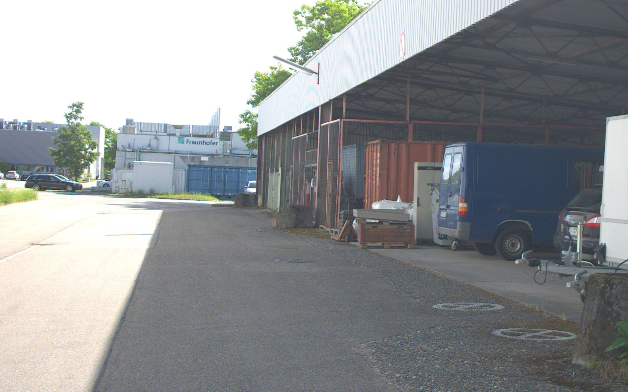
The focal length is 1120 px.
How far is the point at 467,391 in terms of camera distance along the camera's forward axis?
27.0 ft

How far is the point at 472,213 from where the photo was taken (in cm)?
2162

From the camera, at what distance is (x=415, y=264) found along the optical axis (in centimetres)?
2050

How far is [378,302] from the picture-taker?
46.4ft

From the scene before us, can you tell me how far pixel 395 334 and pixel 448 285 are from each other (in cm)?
531

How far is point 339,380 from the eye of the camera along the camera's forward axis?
859cm

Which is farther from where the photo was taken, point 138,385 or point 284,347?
point 284,347

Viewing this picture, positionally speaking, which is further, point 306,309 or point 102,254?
point 102,254

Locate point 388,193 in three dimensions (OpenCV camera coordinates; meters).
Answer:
(1.99, 0.05, 29.04)

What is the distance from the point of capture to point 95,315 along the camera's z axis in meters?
12.3

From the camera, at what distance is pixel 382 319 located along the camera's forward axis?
1230 centimetres

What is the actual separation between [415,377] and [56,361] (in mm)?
2957

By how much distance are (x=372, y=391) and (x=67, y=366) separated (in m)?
2.55

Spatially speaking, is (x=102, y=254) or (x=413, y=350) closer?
(x=413, y=350)

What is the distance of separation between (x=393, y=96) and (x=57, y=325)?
37380 mm

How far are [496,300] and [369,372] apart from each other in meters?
5.91

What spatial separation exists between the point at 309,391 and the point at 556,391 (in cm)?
180

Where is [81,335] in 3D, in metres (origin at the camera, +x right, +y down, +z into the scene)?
(-2.20, 1.37, 10.74)

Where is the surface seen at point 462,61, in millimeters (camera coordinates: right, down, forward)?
(4274, -3699, 31864)

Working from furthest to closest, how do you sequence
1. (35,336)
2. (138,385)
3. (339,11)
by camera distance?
(339,11) → (35,336) → (138,385)

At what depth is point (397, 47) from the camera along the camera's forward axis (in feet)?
77.7

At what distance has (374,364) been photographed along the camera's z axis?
945 cm

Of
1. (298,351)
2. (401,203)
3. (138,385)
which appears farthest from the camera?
(401,203)
